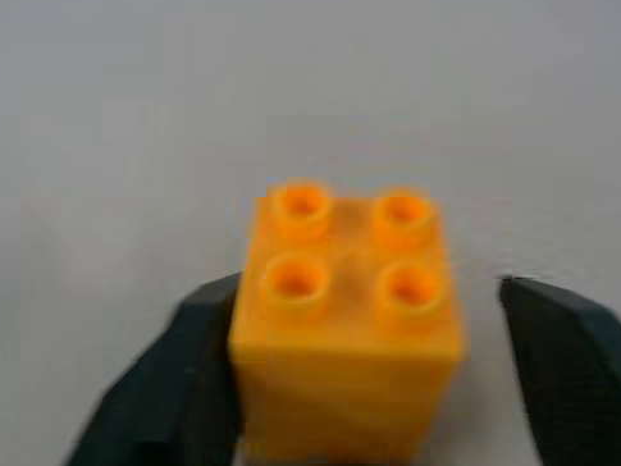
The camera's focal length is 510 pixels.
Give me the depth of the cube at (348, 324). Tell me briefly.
Roughly 0.071m from the viewpoint.
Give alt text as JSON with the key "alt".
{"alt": "Orange toy brick with four studs between two dark gripper fingers on a grey surface"}
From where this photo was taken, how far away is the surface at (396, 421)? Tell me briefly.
Depth: 0.080m.
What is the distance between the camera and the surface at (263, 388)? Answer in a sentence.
Its depth is about 0.077m.
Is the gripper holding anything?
Not clearly; an orange block is between its fingers, with a gap on the right
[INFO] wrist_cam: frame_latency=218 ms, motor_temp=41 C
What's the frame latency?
218 ms
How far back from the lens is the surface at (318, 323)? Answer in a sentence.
I'd estimate 0.071m.
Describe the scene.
A blurry close-up shows an orange toy building block with four hollow round studs on top. Two dark gripper fingers are visible on either side of it, against a plain grey surface.
